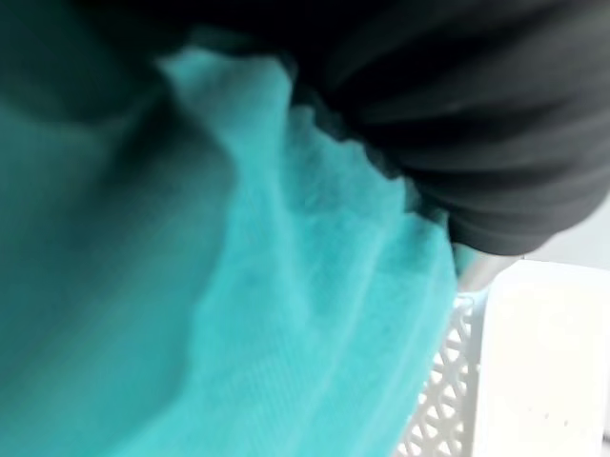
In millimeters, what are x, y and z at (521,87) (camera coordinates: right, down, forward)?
(47, -34, 64)

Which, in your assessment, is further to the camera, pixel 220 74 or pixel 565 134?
pixel 565 134

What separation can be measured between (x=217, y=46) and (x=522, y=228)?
98mm

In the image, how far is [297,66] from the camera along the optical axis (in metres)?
0.065

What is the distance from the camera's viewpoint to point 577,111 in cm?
7.4

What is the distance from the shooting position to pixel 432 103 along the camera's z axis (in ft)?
0.206

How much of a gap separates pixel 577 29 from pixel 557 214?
53mm

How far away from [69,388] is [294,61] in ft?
0.240

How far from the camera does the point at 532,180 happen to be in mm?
81

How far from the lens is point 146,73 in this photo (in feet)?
0.168

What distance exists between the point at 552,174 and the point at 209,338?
0.314 ft

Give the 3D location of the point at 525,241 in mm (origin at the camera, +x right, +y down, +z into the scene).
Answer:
(70, 1, 95)

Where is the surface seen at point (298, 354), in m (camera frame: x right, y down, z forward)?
(-0.003, 0.026, 0.064)

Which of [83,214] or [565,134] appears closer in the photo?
[83,214]

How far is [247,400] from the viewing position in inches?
2.36

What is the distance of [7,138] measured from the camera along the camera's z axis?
0.042 metres

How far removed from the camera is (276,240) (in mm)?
60

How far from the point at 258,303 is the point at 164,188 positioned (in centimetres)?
2.8

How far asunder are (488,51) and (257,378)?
7.8 cm

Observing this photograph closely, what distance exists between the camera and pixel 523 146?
0.254 ft

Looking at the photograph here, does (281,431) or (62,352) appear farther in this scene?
(281,431)
